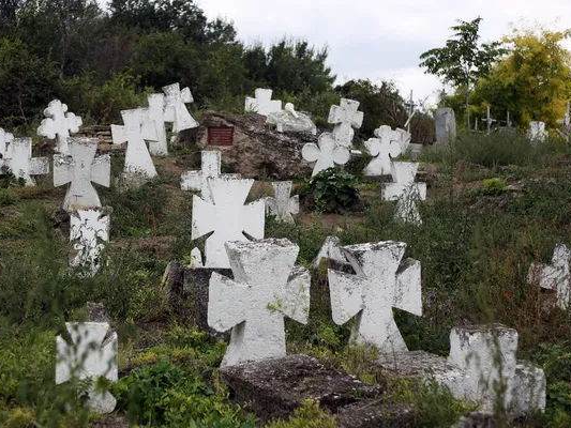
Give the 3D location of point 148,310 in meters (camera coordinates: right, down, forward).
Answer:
(-1.16, 0.82, 7.42)

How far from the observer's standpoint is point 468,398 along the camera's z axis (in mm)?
5386

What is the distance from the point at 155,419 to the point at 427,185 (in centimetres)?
1081

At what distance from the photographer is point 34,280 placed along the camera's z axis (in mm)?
7181

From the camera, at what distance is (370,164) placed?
16.7m

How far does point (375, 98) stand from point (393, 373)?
20.9 metres

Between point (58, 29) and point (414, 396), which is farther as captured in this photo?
point (58, 29)

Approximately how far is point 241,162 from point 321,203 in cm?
348

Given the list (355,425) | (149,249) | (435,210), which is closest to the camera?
(355,425)

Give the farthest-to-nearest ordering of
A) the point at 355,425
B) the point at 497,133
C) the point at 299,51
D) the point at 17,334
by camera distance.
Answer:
the point at 299,51 → the point at 497,133 → the point at 17,334 → the point at 355,425

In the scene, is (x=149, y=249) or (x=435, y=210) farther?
(x=435, y=210)

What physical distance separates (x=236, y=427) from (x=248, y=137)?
12347mm

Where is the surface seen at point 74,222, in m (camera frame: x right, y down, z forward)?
(-2.17, 0.08, 9.03)

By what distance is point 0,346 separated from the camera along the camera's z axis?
555cm

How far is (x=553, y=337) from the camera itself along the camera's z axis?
6.75 meters

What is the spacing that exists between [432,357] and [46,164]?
9448 millimetres

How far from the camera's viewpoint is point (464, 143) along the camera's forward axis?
17.9m

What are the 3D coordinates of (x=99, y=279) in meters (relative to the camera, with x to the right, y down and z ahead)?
(-1.59, 0.56, 7.50)

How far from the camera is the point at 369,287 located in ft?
20.9

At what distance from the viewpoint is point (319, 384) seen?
5.05 metres

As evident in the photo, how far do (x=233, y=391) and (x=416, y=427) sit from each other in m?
1.17

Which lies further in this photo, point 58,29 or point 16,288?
point 58,29

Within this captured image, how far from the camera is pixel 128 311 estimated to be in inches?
292
